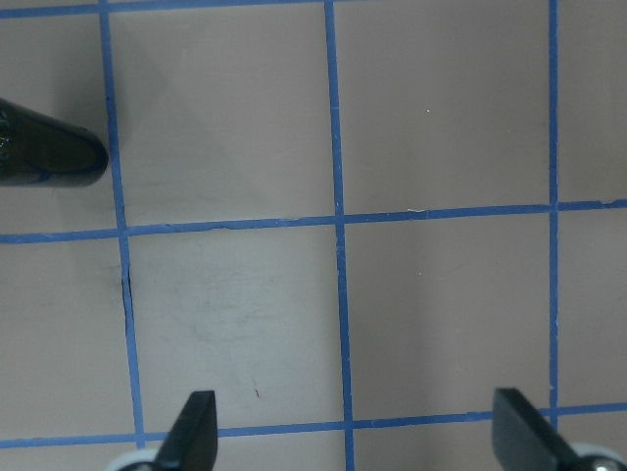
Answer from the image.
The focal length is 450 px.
Estimate depth: the surface at (x=451, y=312).
Answer:
0.518 meters
Give me the depth of the surface at (x=331, y=92).
Answer:
0.495 meters
From where this photo was taken, how far away is the surface at (x=329, y=244)?
Answer:
0.509 meters
What distance is the surface at (x=368, y=401) from the camera at?
Answer:
0.525 meters
What's the z-distance of the surface at (x=524, y=166) from the camera?
Answer:
0.505 meters
Find the distance between the surface at (x=524, y=166) and the surface at (x=331, y=92).
Answer:
0.229 meters
Kindly provide the distance between the surface at (x=451, y=312) and the surface at (x=329, y=244).
Answer:
0.159 meters
